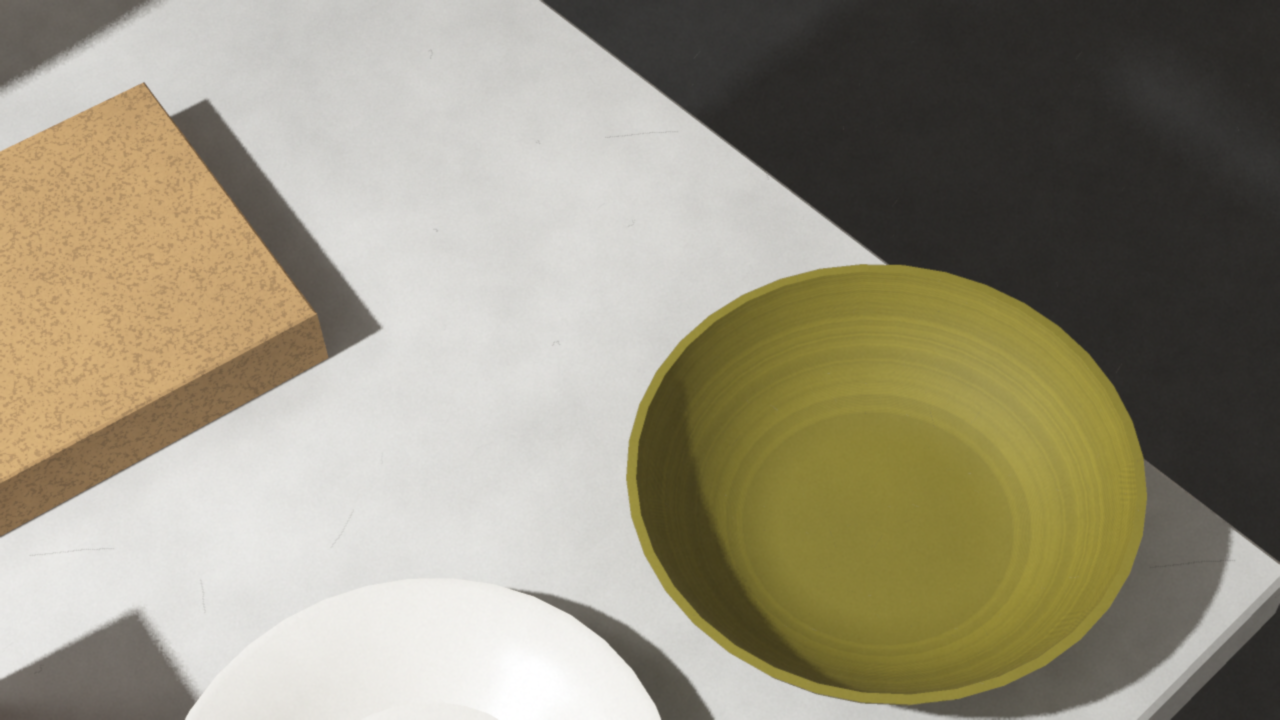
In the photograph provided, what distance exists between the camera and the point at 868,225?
1759mm

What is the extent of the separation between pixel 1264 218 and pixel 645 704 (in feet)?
4.227

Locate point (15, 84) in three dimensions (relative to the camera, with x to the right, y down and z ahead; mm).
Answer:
(-231, -102, 769)

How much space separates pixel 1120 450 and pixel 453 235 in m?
0.241

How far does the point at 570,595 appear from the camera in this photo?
0.639 meters

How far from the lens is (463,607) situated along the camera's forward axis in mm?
617

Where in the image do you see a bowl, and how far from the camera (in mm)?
[886,484], 655 mm

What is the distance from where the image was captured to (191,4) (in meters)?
0.791

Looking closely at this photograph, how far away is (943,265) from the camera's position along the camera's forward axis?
1.732 m

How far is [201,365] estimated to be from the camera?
0.661m

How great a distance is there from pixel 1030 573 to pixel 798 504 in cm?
7.4

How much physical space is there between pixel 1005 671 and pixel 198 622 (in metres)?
0.244

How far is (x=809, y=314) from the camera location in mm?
667

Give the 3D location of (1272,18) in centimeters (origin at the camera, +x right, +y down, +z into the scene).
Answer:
(57.3, -30.9, 188.4)

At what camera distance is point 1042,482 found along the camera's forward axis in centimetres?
64.6

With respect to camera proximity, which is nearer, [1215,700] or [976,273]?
[1215,700]

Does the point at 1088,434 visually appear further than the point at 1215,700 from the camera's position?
No

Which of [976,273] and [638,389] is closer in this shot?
[638,389]
